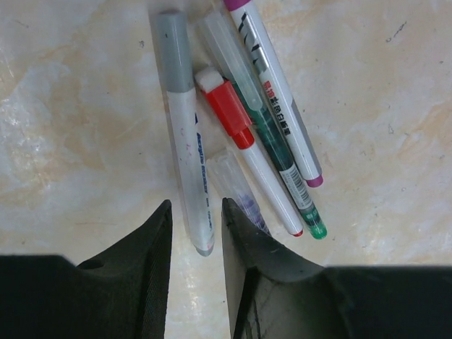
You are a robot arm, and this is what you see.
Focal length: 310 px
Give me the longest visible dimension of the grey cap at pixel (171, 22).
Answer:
approx. 3.2 centimetres
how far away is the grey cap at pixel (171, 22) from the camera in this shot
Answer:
approx. 12.1 centimetres
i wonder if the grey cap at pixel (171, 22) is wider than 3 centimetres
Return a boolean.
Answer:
false
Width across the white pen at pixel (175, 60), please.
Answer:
approx. 1.1 centimetres
